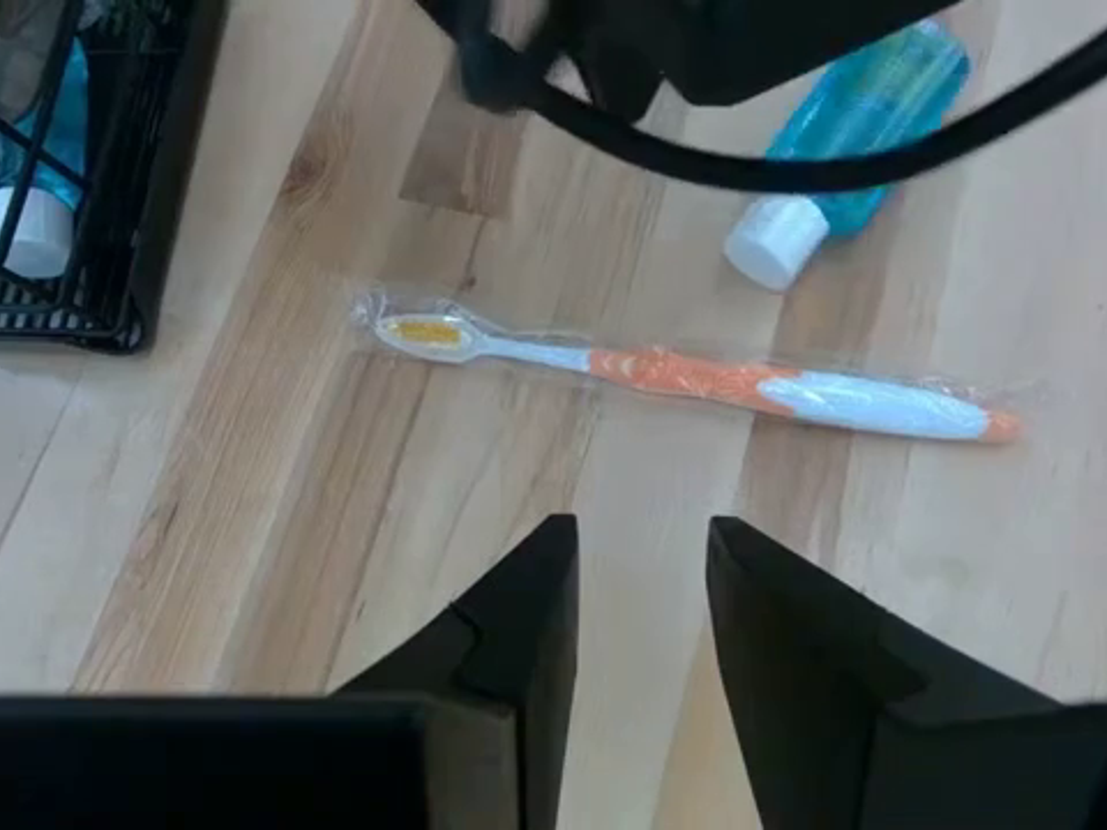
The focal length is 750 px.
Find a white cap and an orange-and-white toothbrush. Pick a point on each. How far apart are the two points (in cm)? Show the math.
White cap: pixel (780, 231), depth: about 21.0 cm
Orange-and-white toothbrush: pixel (831, 400), depth: about 20.4 cm
Difference in the image plane: about 4.9 cm
Depth difference = 21.0 - 20.4 = 0.6 cm
Distance = sqrt(difference in the image plane^2 + depth difference^2) = sqrt(4.9^2 + 0.6^2) = 4.9 cm
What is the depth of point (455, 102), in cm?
25.8
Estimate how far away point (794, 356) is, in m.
0.22
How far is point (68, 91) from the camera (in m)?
0.24
